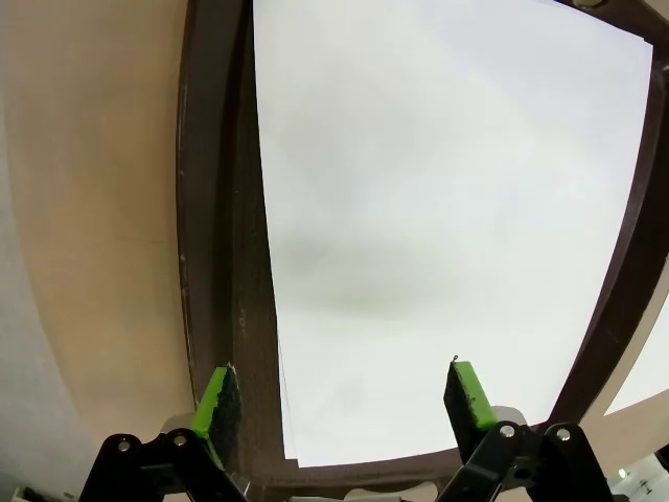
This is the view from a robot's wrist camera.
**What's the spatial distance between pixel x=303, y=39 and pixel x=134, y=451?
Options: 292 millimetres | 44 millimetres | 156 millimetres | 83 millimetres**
156 millimetres

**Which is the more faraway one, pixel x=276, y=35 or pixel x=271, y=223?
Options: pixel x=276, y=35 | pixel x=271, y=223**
pixel x=271, y=223

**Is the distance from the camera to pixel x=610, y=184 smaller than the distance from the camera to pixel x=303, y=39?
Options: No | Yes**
No

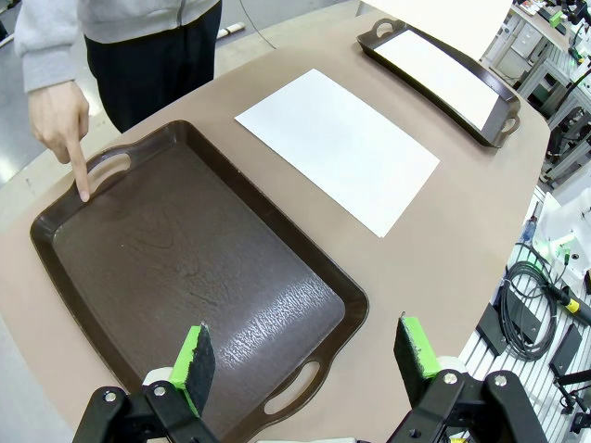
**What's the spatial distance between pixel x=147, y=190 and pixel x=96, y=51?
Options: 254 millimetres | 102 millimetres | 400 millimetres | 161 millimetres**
400 millimetres

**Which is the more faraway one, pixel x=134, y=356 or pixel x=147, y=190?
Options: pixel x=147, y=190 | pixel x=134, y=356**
pixel x=147, y=190

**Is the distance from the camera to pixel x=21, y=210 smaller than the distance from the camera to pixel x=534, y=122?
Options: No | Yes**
No

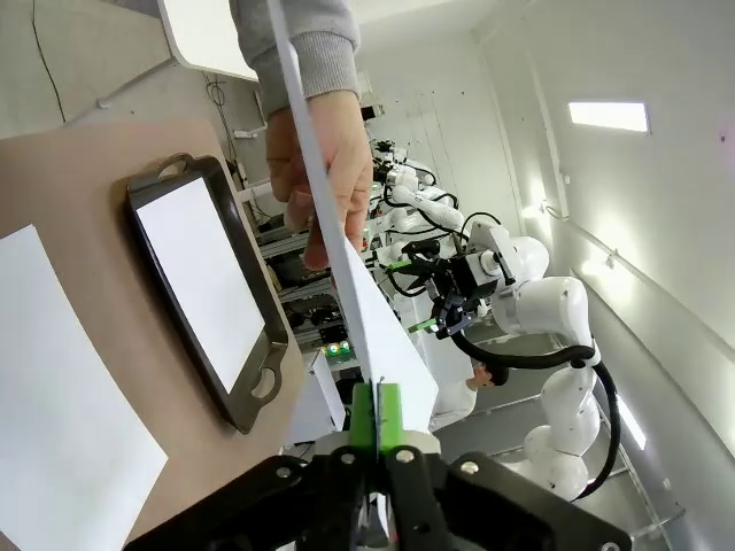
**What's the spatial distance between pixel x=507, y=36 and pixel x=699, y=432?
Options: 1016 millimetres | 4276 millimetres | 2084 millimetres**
4276 millimetres

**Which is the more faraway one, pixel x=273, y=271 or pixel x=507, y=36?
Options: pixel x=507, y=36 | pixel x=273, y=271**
pixel x=507, y=36

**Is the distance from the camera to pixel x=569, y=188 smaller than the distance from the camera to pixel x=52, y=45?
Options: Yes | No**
No

